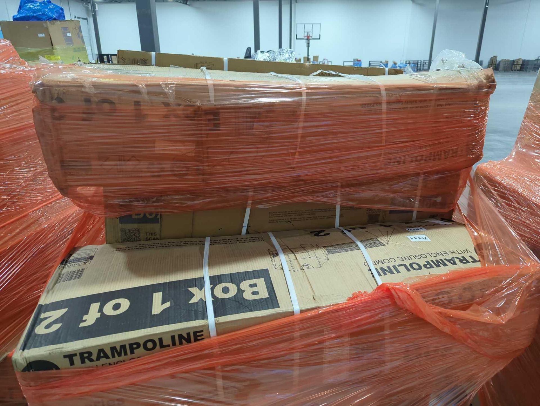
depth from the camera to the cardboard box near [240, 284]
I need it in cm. About 105.3 centimetres
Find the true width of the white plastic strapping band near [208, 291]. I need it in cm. About 1.7 centimetres
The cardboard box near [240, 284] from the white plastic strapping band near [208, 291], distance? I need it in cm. About 9.0 centimetres
